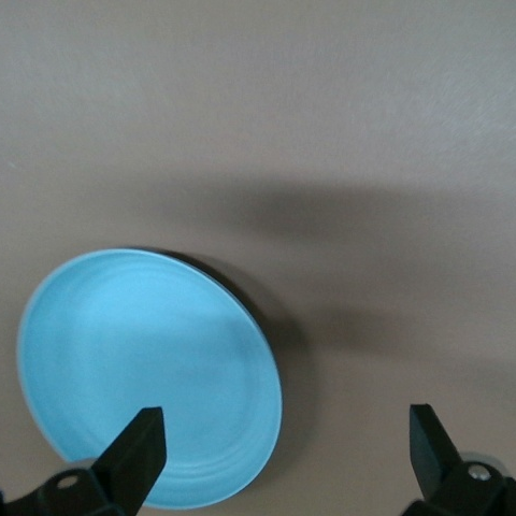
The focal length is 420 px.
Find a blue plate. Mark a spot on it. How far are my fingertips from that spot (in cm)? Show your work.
Where the fingertips would meet: pixel (289, 411), depth ≈ 16.4 cm
Blue plate: pixel (128, 330), depth ≈ 31.1 cm
Ahead = object depth - fingertip depth = 31.1 - 16.4 = 14.7 cm
Right of the fingertips ≈ -13.0 cm
Down from the fingertips ≈ -0.7 cm
Total distance = √(ahead² + right² + down²) = √(14.7² + (-13.0)² + (-0.7)²) = 19.6 cm
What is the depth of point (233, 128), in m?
0.263
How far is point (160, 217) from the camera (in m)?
0.287
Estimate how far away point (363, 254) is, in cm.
26.6
